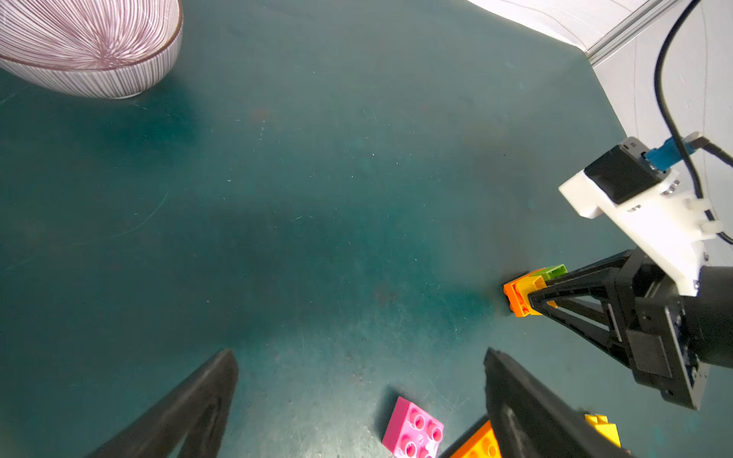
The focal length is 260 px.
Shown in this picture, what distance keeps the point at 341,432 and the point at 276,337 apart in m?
0.075

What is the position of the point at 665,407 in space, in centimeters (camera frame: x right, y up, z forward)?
(36.1, -20.7, 30.4)

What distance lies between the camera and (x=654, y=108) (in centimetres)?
50.0

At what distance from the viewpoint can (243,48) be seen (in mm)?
244

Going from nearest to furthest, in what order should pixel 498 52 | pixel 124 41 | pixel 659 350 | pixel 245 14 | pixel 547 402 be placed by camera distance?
1. pixel 547 402
2. pixel 659 350
3. pixel 124 41
4. pixel 245 14
5. pixel 498 52

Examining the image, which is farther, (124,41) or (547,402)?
(124,41)

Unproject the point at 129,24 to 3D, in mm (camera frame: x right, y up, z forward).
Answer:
(-179, 143, 196)

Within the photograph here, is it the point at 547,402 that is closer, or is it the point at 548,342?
the point at 547,402

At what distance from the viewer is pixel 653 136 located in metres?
0.502

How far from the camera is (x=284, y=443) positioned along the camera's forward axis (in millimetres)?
162

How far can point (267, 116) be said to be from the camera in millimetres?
231

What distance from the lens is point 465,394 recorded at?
217 millimetres

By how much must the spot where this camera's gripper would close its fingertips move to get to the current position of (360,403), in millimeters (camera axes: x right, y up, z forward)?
(-2, -72, 90)

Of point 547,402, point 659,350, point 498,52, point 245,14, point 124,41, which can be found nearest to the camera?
point 547,402

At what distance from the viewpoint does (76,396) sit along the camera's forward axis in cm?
13.6

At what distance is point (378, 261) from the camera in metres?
0.226

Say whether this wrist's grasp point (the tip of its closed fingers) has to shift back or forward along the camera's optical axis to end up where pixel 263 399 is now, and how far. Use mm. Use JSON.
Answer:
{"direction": "forward", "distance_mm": 70}

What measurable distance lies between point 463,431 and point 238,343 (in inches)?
7.36

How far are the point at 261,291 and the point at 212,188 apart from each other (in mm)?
83

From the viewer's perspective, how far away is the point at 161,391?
0.489 ft

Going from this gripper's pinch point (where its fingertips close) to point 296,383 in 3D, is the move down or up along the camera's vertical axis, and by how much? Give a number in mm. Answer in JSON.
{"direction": "down", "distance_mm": 53}

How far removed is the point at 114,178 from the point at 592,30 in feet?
2.747

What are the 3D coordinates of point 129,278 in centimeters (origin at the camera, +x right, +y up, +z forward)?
(-14.6, -3.3, 16.0)

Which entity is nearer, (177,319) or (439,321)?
(177,319)

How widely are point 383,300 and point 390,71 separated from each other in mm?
253

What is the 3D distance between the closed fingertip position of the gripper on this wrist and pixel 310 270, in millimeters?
115

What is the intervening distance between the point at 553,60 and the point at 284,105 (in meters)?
0.560
